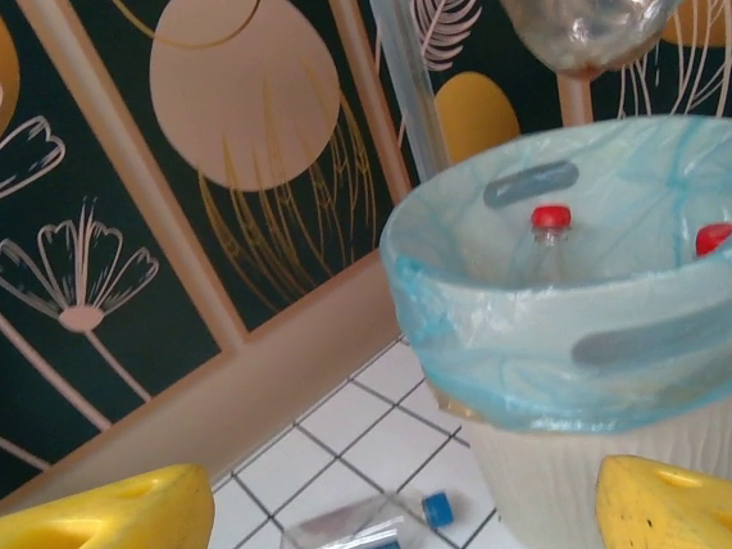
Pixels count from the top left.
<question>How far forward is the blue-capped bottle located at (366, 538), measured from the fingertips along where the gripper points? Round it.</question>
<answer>about 25 centimeters</answer>
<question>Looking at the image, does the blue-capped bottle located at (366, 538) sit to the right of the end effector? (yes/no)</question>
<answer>no</answer>
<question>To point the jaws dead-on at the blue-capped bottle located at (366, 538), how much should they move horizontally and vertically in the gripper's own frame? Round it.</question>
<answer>left 2 centimeters; down 33 centimeters</answer>
